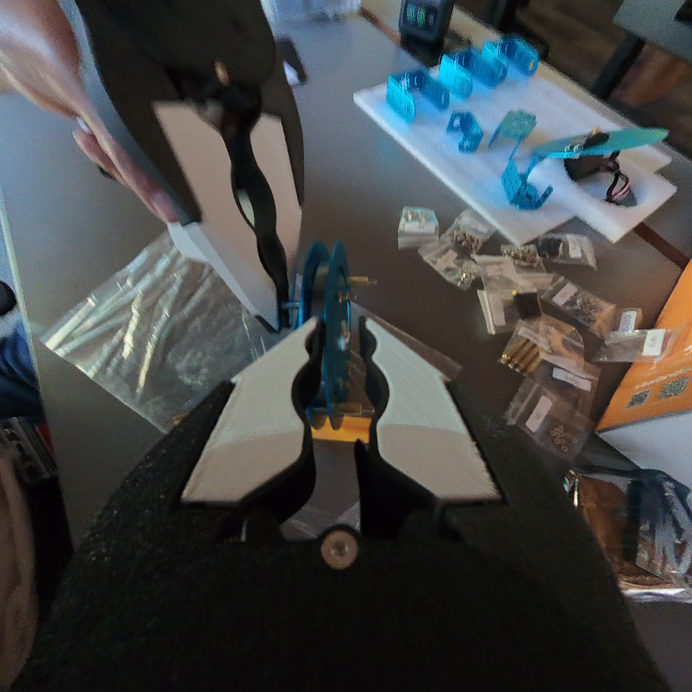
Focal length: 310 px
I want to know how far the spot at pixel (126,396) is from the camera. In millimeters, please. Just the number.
239
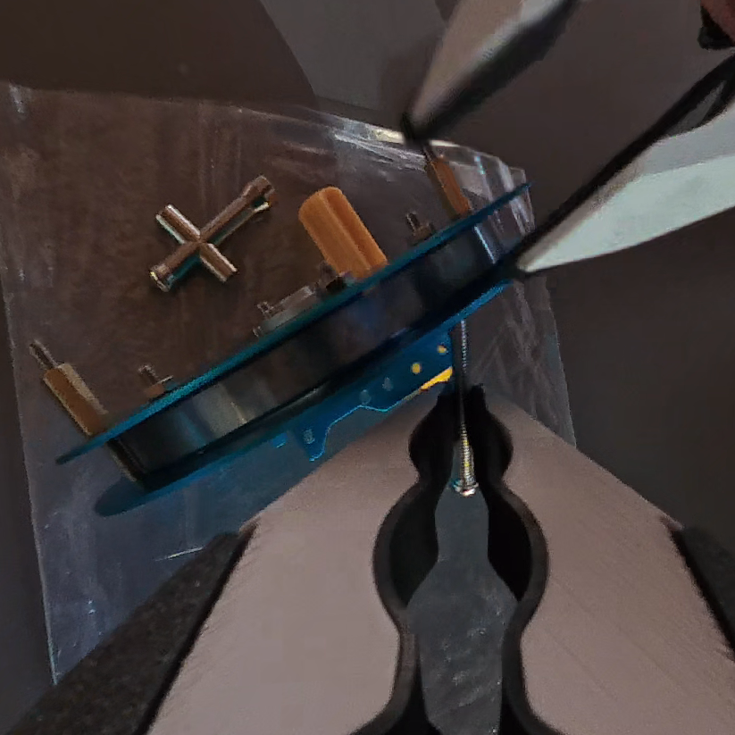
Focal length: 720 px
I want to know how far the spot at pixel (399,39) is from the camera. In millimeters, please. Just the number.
276
